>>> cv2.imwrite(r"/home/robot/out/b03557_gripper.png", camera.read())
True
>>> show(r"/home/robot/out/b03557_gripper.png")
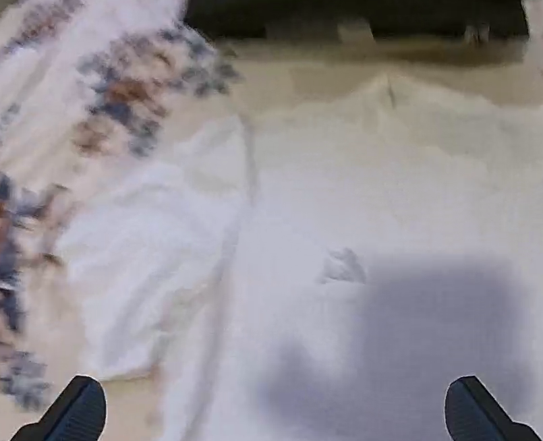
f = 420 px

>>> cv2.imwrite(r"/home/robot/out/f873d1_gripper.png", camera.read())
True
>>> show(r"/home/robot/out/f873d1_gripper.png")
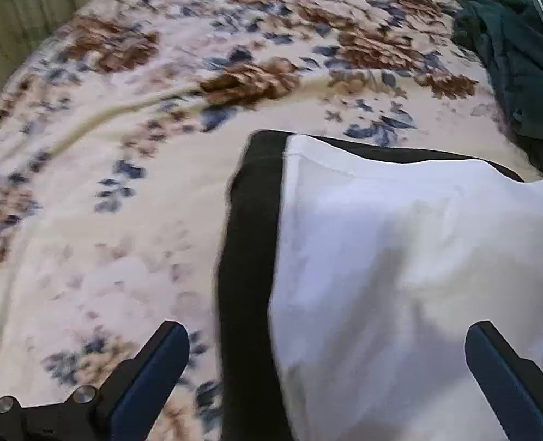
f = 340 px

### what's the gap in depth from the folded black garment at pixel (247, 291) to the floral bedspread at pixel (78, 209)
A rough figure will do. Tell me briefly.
The floral bedspread at pixel (78, 209) sits 170 millimeters further back.

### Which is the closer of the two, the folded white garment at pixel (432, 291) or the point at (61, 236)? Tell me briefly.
The folded white garment at pixel (432, 291) is closer.

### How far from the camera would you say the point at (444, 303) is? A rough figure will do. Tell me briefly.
The depth is 152 millimeters.

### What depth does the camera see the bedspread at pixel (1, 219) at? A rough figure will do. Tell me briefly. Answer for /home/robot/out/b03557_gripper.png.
The depth is 385 millimeters.

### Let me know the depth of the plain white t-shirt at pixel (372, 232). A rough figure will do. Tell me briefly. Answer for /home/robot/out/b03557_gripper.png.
I'd estimate 290 millimeters.

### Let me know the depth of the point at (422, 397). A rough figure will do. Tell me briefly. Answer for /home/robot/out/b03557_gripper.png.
The camera is 230 millimeters from the point at (422, 397).

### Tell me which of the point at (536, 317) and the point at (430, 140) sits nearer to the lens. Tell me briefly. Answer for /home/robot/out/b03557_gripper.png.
The point at (536, 317).

